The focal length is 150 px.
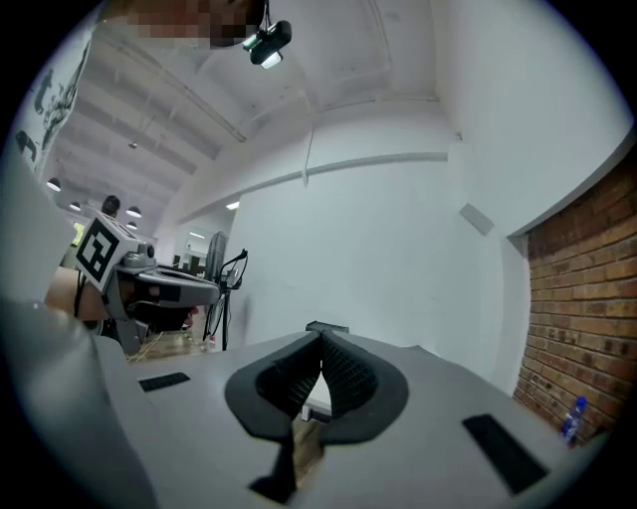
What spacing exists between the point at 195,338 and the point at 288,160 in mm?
2874

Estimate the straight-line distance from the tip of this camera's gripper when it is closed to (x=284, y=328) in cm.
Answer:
121.9

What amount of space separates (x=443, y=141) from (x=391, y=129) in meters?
0.486

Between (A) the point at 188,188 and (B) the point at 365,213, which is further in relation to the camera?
(A) the point at 188,188

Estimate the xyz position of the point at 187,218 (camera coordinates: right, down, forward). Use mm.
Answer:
(-2976, -832, 2692)

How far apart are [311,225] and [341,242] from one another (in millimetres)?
321

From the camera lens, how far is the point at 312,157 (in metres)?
1.387

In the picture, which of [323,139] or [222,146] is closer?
[323,139]

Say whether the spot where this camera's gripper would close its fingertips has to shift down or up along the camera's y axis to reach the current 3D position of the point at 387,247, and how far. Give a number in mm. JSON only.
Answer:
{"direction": "up", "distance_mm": 109}

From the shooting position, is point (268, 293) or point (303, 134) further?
point (303, 134)

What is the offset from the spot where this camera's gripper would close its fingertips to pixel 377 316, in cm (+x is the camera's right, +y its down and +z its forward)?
(38.3, 35.1, 80.5)

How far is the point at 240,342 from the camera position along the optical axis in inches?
51.51

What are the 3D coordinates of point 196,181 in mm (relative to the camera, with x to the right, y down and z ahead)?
(-3011, -1801, 2846)

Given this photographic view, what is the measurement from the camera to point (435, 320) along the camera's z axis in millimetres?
762

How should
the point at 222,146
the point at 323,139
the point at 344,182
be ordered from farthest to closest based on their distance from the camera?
the point at 222,146
the point at 323,139
the point at 344,182

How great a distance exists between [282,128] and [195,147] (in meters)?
2.143

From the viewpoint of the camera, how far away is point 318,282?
1127mm

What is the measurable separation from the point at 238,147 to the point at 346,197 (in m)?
2.526

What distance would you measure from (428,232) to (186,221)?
4402mm

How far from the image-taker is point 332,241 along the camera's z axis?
1.152 m

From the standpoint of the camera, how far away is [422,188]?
95.9 centimetres

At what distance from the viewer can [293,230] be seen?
132.8 cm

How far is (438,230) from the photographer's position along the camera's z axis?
0.865m

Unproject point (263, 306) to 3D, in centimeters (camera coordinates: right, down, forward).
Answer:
(-51.6, 46.9, 128.0)

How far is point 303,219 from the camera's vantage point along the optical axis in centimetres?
131.1

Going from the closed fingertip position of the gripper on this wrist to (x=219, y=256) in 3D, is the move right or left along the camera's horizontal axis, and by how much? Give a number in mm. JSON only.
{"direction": "left", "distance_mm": 805}

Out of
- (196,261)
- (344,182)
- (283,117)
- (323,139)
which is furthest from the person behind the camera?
(196,261)
